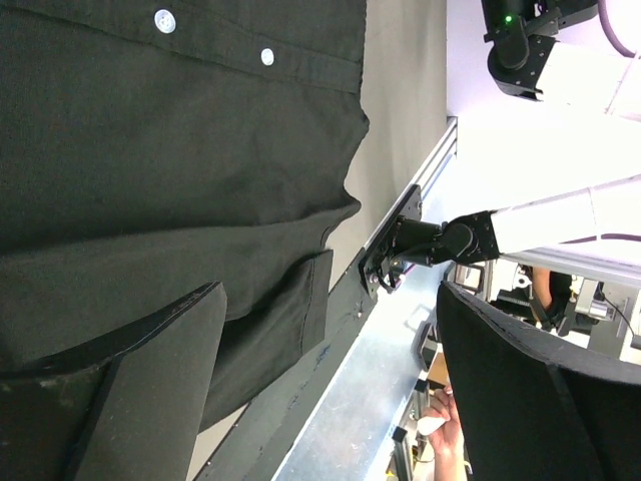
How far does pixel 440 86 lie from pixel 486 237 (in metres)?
0.284

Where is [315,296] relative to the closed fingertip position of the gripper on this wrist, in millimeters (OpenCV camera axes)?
(-11, 40, 271)

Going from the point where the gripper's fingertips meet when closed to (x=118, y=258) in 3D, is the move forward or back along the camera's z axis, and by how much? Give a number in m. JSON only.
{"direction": "forward", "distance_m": 0.058}

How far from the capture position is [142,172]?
227 mm

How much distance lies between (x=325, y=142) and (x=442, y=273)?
0.624 metres

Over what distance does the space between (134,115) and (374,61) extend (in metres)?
0.303

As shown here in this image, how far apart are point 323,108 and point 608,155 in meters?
0.559

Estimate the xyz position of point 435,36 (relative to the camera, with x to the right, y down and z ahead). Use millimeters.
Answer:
(162, -303, 575)

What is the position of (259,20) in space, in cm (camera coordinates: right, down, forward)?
(-4.7, -15.8, 27.8)

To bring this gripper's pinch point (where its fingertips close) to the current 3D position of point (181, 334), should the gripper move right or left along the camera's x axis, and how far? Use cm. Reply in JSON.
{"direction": "left", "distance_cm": 4.0}

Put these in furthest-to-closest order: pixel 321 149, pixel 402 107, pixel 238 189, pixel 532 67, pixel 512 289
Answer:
pixel 512 289
pixel 402 107
pixel 532 67
pixel 321 149
pixel 238 189

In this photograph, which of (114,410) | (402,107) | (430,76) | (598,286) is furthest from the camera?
(598,286)

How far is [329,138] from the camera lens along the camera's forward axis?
37.9 centimetres

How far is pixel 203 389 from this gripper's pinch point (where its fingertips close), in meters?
0.055

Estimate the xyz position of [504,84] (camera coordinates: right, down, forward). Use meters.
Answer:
(0.215, -0.188, 0.466)

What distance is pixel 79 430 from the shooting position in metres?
0.064

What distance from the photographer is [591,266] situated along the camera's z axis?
788 mm

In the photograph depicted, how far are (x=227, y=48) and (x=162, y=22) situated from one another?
0.162ft

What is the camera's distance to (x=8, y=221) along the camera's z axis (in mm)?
174

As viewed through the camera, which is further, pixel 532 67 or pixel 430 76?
pixel 430 76

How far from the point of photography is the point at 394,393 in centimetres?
77.7

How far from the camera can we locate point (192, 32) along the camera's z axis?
0.763ft

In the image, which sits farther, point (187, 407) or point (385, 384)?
point (385, 384)

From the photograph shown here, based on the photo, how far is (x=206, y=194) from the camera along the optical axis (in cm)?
26.7

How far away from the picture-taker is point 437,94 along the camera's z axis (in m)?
0.638

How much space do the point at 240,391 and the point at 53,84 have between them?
0.274m

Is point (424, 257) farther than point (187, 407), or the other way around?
point (424, 257)
